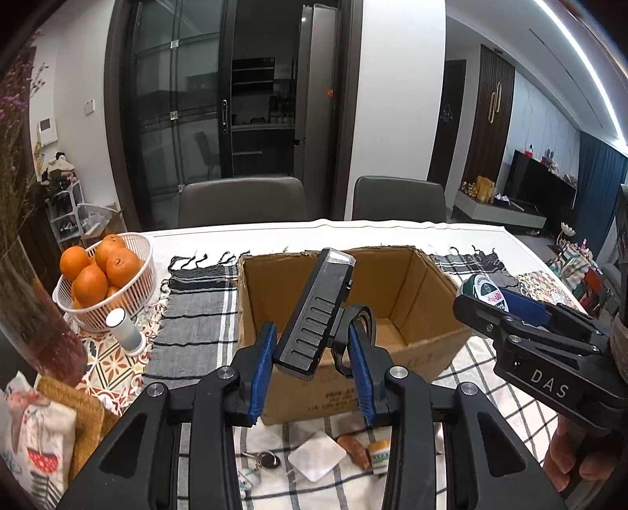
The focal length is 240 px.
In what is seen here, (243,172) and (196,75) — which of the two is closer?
(196,75)

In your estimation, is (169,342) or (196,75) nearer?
(169,342)

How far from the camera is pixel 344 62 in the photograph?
100.8cm

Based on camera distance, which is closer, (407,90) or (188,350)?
(188,350)

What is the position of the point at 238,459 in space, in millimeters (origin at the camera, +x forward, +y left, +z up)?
(204, 84, -224)

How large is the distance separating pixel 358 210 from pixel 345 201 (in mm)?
842

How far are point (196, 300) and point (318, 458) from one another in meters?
0.330

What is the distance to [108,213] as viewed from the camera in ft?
3.740

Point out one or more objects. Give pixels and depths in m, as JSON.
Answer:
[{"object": "open cardboard box", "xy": [400, 290], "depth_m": 0.348}]

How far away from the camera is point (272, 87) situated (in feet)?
8.794

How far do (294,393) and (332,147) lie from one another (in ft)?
5.111

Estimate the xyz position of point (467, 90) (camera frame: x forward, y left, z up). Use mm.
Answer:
(1792, -1823, 2055)

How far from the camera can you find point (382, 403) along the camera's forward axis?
66mm

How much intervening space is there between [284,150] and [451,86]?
8.115 feet

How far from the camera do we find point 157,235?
57.7 centimetres

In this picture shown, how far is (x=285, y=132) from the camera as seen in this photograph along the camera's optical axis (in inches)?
112.77

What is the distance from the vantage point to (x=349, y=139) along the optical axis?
127.0 cm

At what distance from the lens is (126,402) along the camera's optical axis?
226mm
